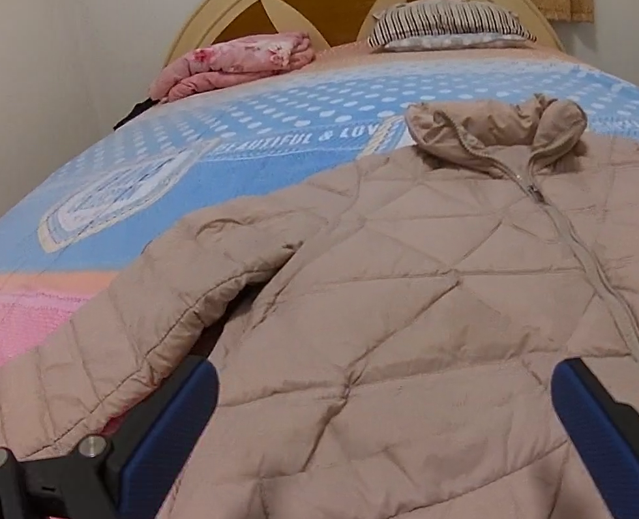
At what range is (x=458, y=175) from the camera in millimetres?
366

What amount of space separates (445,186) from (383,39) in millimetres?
1135

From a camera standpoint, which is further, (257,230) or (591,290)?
(257,230)

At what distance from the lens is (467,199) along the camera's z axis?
12.87 inches

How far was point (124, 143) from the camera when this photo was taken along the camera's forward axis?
88.2cm

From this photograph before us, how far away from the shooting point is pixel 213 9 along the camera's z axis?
150.9 centimetres

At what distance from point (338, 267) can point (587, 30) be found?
6.101 ft

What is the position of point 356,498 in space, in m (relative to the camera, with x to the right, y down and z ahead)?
(0.011, 0.089, 0.130)

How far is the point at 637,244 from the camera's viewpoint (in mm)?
218

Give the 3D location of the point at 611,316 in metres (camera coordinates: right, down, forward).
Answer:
(0.164, 0.035, 0.181)

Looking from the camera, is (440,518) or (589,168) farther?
(589,168)

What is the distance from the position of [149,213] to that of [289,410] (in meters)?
0.384

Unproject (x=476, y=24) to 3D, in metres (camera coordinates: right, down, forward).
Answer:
(0.528, -0.838, 1.155)

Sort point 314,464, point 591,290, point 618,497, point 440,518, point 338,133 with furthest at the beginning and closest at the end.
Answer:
point 338,133 → point 591,290 → point 314,464 → point 440,518 → point 618,497

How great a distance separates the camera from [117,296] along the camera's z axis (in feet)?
0.987

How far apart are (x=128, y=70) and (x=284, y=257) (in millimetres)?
2059

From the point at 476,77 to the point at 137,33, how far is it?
5.711ft

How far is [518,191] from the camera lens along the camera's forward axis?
32.6cm

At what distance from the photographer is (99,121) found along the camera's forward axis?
196.7 cm

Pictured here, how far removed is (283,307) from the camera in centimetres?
23.9

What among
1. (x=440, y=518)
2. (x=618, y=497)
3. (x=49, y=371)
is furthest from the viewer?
(x=49, y=371)

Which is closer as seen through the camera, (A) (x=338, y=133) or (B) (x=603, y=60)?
(A) (x=338, y=133)

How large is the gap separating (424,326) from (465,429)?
67mm
